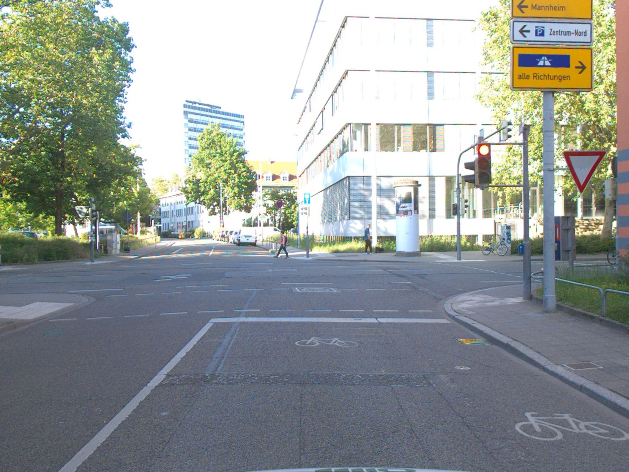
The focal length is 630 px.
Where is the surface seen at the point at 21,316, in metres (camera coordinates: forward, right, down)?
(12.96, -5.90, 1.54)

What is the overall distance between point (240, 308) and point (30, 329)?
3866 mm

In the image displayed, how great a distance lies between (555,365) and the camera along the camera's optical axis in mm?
7439

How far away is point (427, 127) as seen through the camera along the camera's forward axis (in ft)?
158

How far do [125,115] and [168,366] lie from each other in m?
34.8

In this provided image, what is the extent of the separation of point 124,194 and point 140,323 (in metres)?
43.3

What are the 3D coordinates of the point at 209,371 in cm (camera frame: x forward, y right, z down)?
(702, -115, 142)

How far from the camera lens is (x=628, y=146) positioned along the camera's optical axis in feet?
54.7

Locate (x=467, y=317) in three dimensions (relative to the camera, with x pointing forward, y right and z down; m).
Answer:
(11.38, 2.76, 1.40)

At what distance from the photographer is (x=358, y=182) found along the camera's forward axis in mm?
47110

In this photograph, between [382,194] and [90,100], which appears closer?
[90,100]

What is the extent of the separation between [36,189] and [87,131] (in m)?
6.15

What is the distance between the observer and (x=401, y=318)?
11.5 meters

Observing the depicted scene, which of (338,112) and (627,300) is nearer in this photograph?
(627,300)

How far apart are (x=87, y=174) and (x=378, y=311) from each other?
3333 cm

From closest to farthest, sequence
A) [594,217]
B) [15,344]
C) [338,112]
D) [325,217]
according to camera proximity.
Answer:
[15,344], [594,217], [338,112], [325,217]

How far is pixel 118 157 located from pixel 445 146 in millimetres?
23573

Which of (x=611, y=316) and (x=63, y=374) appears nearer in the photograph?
(x=63, y=374)

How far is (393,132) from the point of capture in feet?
171

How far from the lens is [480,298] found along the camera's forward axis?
1431 centimetres

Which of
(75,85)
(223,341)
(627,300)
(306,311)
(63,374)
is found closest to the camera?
(63,374)

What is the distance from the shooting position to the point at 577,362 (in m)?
7.54

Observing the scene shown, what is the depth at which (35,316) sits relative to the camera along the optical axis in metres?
13.1
